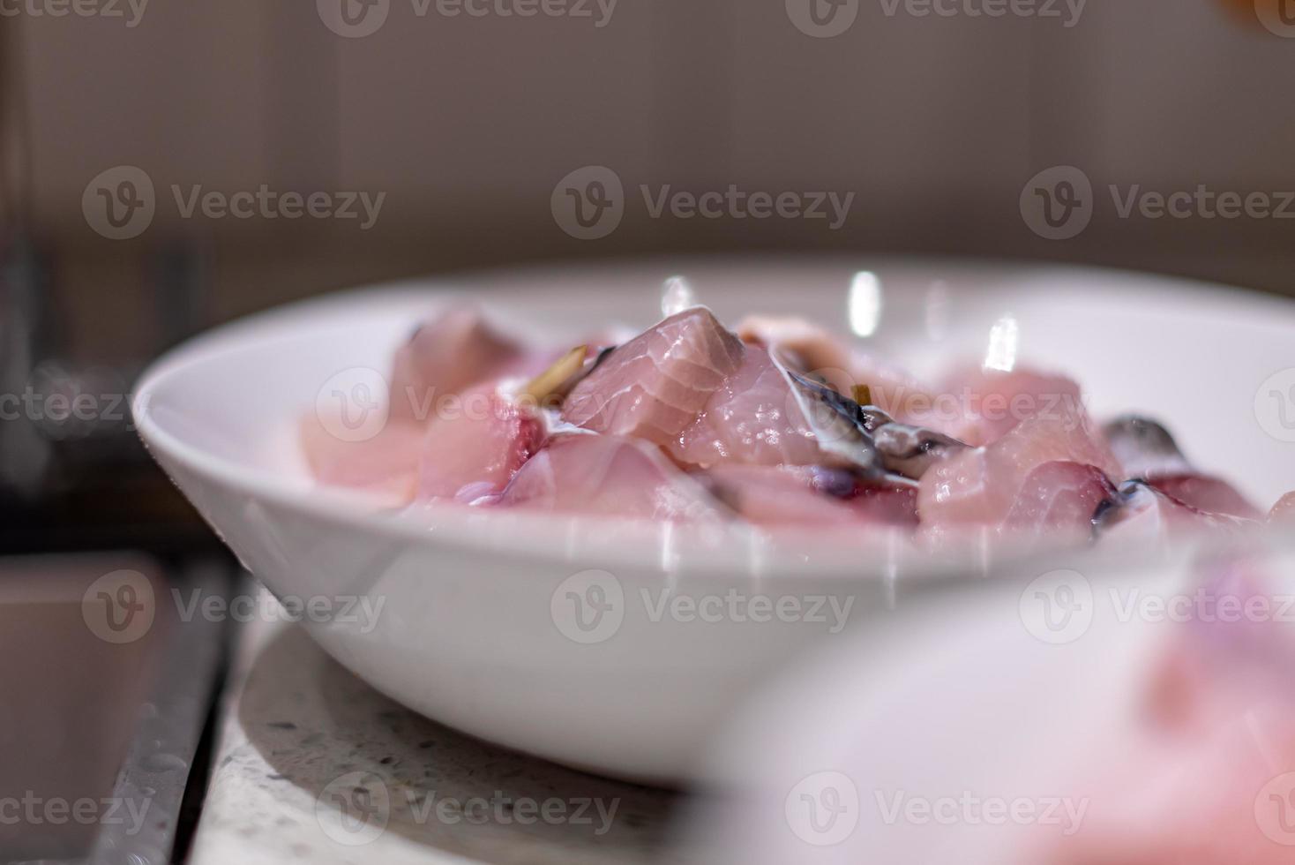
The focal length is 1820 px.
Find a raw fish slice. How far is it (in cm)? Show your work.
Location: (609, 481)
Endpoints: (520, 470), (718, 504)
Apparent span = sqrt((718 - 520)^2 + (504 - 470)^2) = 201 px
Actual span: about 4.0 cm
Distance from the camera = focal length * actual span / apparent span = 1820 * 4.0 / 201 = 36.2 cm
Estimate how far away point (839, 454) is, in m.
0.389
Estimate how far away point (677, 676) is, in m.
0.319
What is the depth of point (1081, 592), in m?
0.293
